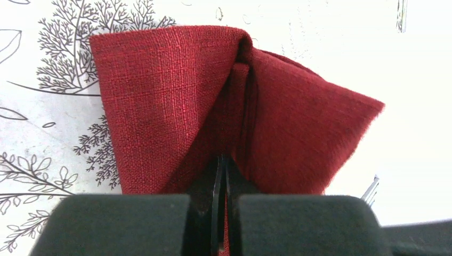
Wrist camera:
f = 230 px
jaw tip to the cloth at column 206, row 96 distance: 2 in
